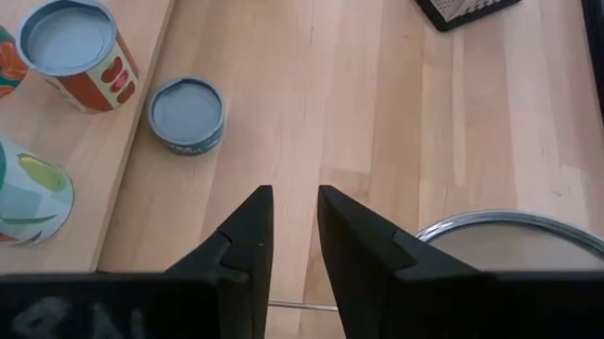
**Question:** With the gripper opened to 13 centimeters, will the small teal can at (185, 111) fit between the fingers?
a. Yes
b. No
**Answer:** a

